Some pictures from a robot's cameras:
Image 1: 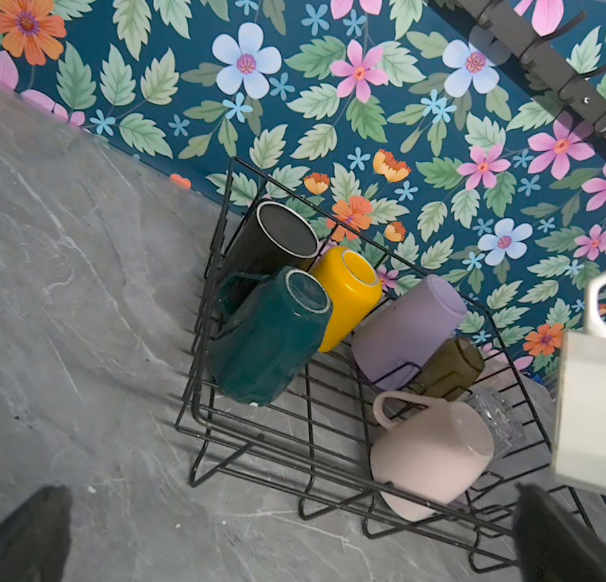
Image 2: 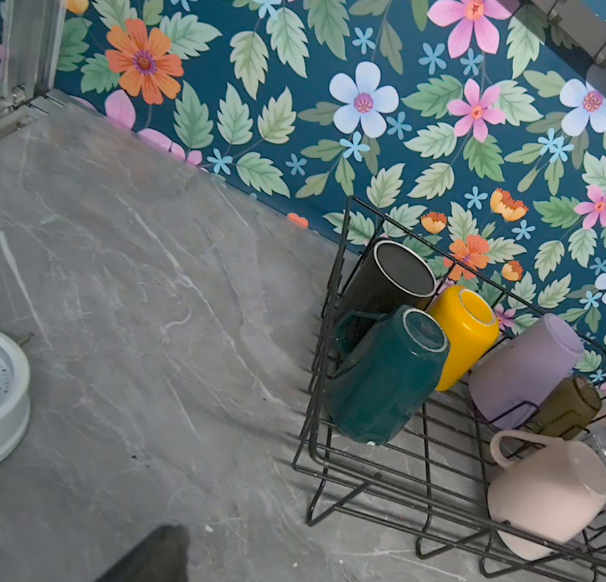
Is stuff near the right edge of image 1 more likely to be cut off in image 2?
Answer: yes
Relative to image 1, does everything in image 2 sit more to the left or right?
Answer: right
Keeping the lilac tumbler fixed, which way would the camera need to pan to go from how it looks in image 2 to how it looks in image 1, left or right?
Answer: right
